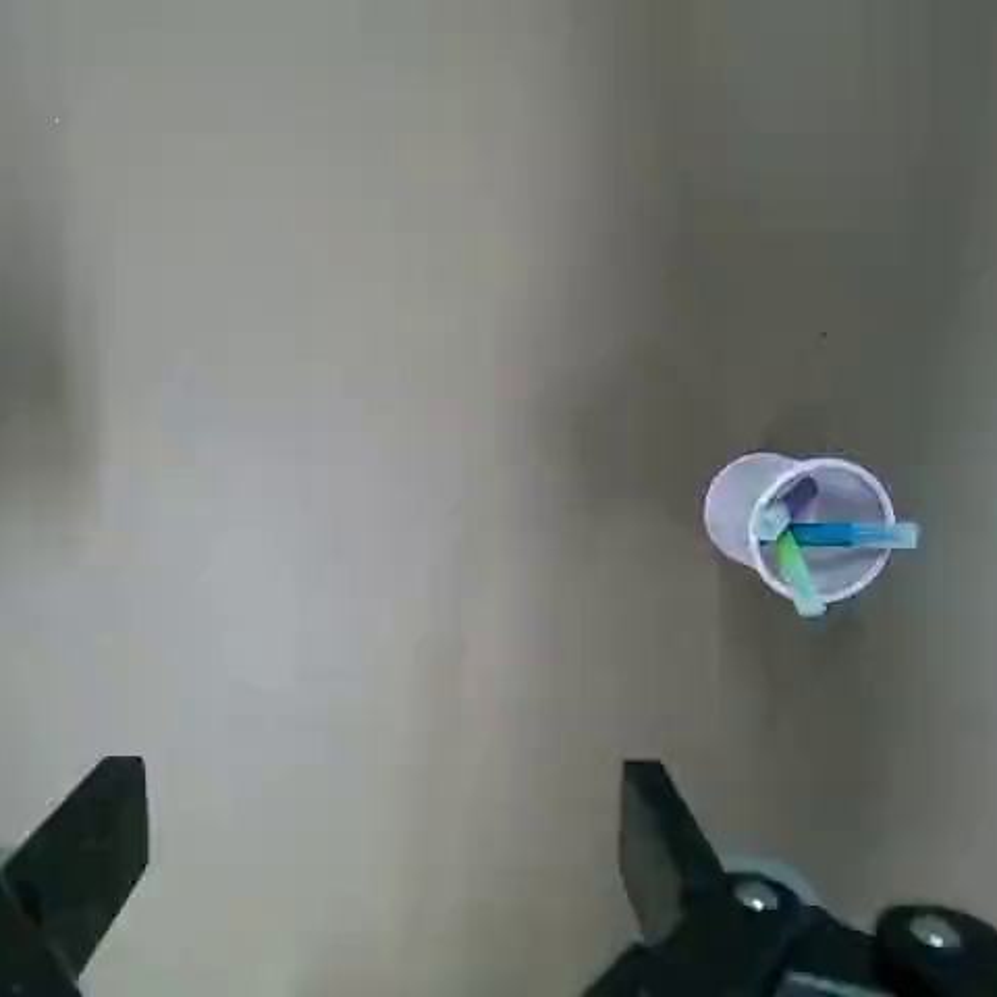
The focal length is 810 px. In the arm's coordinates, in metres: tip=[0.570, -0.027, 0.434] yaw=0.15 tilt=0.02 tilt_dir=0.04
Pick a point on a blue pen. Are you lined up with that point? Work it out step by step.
Blue pen: pixel (844, 532)
Going straight down, the gripper lands at: (421, 502)
Offset right in the picture ≈ 0.267 m
Offset up in the picture ≈ -0.011 m
Picture right, in the arm's axes = (cos(yaw), sin(yaw)) = (cos(0.15), sin(0.15)) = (0.989, 0.149)
Picture up, in the arm's axes = (-sin(yaw), cos(yaw)) = (-0.149, 0.989)
Move = offset right · picture right + offset up · picture up = 0.267 · (0.989, 0.149) + (-0.011) · (-0.149, 0.989) = (0.266, 0.029) m
Goal = tip + move = (0.570, -0.027) + (0.266, 0.029) = (0.836, 0.002) m
Length of the move = √(0.266² + 0.029²) = 0.268 m
Lined up (within 0.02 m)? 0.268 ≥ 0.02, so no
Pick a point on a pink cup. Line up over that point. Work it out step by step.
Pink cup: pixel (738, 514)
Going straight down, the gripper lands at: (421, 502)
Offset right in the picture ≈ 0.208 m
Offset up in the picture ≈ -0.002 m
Picture right, in the arm's axes = (cos(yaw), sin(yaw)) = (cos(0.15), sin(0.15)) = (0.989, 0.149)
Picture up, in the arm's axes = (-sin(yaw), cos(yaw)) = (-0.149, 0.989)
Move = offset right · picture right + offset up · picture up = 0.208 · (0.989, 0.149) + (-0.002) · (-0.149, 0.989) = (0.206, 0.029) m
Goal = tip + move = (0.570, -0.027) + (0.206, 0.029) = (0.776, 0.002) m
Length of the move = √(0.206² + 0.029²) = 0.208 m
Lined up to begin with (within 0.02 m)? 0.208 ≥ 0.02, so no
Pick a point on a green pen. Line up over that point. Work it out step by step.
Green pen: pixel (796, 568)
Going straight down, the gripper lands at: (421, 502)
Offset right in the picture ≈ 0.236 m
Offset up in the picture ≈ -0.033 m
Picture right, in the arm's axes = (cos(yaw), sin(yaw)) = (cos(0.15), sin(0.15)) = (0.989, 0.149)
Picture up, in the arm's axes = (-sin(yaw), cos(yaw)) = (-0.149, 0.989)
Move = offset right · picture right + offset up · picture up = 0.236 · (0.989, 0.149) + (-0.033) · (-0.149, 0.989) = (0.238, 0.003) m
Goal = tip + move = (0.570, -0.027) + (0.238, 0.003) = (0.808, -0.024) m
Length of the move = √(0.238² + 0.003²) = 0.238 m
Lined up to begin with (within 0.02 m)? 0.238 ≥ 0.02, so no
